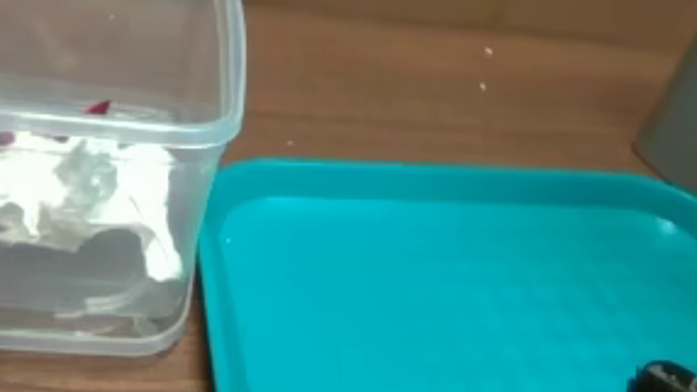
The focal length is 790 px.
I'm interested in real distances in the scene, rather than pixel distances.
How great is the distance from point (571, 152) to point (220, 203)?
25.3 cm

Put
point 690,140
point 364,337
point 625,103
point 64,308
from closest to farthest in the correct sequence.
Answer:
point 64,308, point 364,337, point 690,140, point 625,103

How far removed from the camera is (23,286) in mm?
287

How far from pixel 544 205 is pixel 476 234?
0.06 m

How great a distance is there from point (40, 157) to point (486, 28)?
1.590 ft

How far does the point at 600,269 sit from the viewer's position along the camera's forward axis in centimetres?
42.9

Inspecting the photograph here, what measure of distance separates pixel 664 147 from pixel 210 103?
13.81 inches

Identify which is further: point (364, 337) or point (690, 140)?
point (690, 140)

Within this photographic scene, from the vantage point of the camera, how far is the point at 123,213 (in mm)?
276

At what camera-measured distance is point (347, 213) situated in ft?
1.36

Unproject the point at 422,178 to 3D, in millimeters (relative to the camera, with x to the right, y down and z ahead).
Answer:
(39, -10, 438)

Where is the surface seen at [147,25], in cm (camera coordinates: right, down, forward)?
(-10.7, -9.0, 40.4)

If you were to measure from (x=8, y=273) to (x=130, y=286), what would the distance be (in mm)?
45

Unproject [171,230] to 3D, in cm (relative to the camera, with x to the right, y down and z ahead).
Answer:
(-6.5, 1.2, 28.8)

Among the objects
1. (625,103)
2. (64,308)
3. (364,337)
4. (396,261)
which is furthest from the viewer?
(625,103)

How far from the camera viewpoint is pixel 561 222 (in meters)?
0.45

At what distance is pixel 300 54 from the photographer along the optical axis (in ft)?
1.83

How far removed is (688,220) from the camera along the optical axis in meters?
0.47

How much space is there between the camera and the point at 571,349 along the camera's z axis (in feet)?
1.22

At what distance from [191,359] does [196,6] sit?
7.09 inches

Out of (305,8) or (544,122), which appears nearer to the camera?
(544,122)

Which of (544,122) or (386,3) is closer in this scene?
(544,122)

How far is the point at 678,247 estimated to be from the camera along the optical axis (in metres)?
0.46
